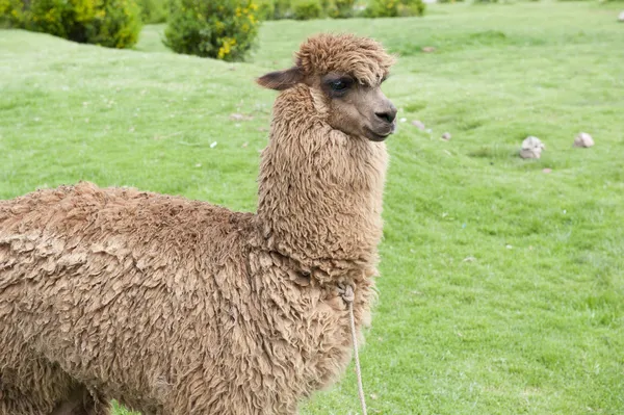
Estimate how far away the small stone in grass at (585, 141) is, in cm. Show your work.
Endpoints: (573, 141), (594, 141)
Actual size ≈ 31.4 cm
Size in the image = 594 - 573 = 21 px
Focal length ≈ 690 px
Distance = focal length * actual size / size in the image = 690 * 31.4 / 21 = 1031.7 cm
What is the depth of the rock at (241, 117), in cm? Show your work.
Endpoints: (230, 115), (252, 119)
Actual size ≈ 32.2 cm
Size in the image = sqrt((252 - 230)^2 + (119 - 115)^2) = 22 px
Distance = focal length * actual size / size in the image = 690 * 32.2 / 22 = 1009.9 cm
